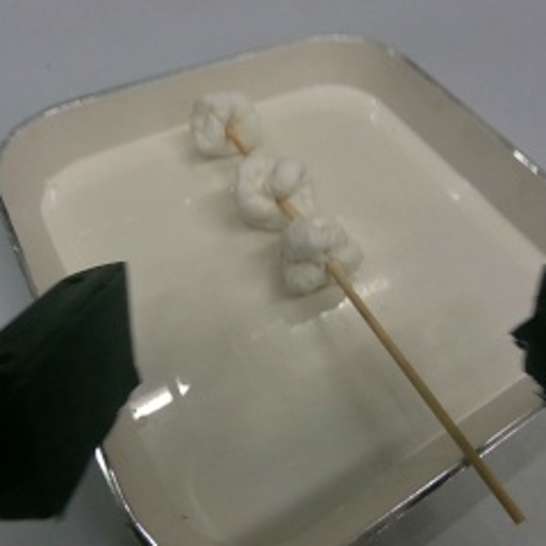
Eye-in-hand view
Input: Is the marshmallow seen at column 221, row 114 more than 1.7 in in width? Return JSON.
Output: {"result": false}
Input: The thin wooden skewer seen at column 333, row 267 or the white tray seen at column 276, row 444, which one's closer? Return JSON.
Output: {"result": "white tray"}
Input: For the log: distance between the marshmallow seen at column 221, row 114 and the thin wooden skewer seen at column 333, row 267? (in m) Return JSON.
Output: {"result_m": 0.07}
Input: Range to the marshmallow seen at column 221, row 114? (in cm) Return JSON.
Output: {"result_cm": 17}
